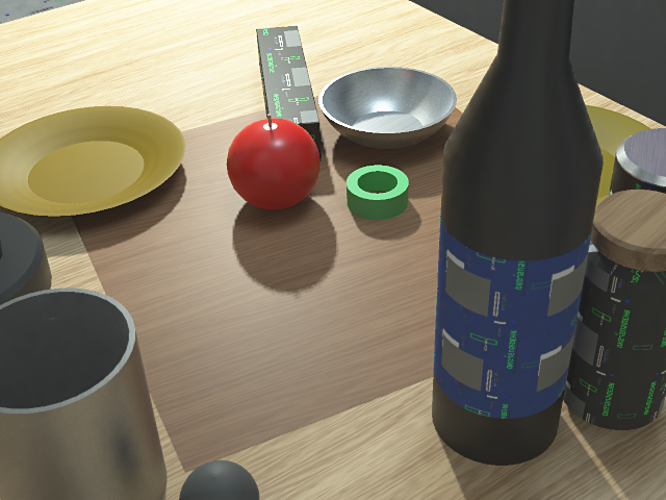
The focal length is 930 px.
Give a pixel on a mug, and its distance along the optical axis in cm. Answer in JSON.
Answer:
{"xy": [83, 428], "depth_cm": 44.5}

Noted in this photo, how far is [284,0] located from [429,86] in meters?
0.305

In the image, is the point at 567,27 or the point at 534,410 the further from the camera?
the point at 534,410

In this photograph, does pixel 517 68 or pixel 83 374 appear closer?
pixel 517 68

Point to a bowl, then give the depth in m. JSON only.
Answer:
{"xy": [387, 105], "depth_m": 0.856}

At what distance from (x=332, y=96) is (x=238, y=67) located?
0.152 metres

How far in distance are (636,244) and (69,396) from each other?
32.8 centimetres

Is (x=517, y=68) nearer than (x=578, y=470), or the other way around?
(x=517, y=68)

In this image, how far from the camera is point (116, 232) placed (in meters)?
0.725

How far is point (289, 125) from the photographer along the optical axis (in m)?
0.717

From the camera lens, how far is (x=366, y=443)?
1.807 ft

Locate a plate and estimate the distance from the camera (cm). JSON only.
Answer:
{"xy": [86, 159], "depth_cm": 80.4}

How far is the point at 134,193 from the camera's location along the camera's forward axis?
0.742m

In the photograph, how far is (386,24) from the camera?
3.321 feet

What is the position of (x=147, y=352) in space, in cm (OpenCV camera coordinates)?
(-12.3, 6.8, 61.8)

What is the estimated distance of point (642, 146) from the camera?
0.571 m

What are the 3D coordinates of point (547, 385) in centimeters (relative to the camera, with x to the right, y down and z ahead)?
(11.6, 7.3, 50.2)

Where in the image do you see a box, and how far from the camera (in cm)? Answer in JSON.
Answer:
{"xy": [287, 79], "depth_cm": 83.3}

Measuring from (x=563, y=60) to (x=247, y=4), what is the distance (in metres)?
0.717

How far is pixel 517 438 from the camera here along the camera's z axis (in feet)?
1.708

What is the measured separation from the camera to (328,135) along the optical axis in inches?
32.69
